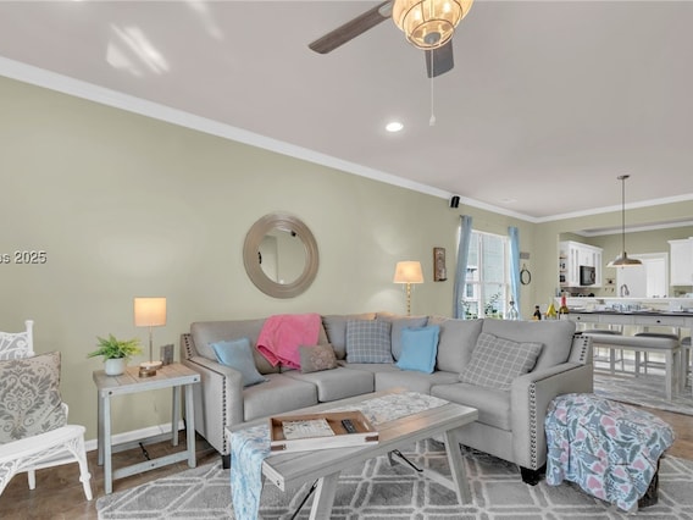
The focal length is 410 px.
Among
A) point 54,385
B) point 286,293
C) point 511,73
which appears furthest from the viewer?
point 286,293

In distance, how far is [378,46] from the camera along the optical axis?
2553 mm

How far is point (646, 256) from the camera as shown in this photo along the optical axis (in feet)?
27.9

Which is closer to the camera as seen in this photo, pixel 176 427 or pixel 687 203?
pixel 176 427

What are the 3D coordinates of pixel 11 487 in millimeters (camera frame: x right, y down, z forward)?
(-2005, 1361, 2429)

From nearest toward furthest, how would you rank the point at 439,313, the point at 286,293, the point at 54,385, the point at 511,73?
the point at 54,385 → the point at 511,73 → the point at 286,293 → the point at 439,313

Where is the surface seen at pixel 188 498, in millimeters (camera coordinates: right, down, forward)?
(-906, 1367, 2339)

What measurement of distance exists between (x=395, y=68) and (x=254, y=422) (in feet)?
7.87

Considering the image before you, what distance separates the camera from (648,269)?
336 inches

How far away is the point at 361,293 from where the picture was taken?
4.99 m

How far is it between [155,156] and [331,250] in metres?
2.05

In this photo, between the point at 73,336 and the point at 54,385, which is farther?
the point at 73,336

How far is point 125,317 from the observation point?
3165mm

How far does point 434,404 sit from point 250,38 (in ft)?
8.03

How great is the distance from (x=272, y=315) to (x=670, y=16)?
3575 millimetres

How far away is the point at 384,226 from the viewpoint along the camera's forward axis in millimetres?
5319

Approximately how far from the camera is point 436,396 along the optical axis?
118 inches

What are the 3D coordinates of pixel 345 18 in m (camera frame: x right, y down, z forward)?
(0.00, -1.35, 2.29)

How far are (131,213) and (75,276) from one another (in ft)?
2.04

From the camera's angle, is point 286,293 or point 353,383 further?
point 286,293

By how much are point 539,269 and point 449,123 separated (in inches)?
214

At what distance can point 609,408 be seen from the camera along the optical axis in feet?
7.96

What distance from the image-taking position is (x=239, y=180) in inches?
154
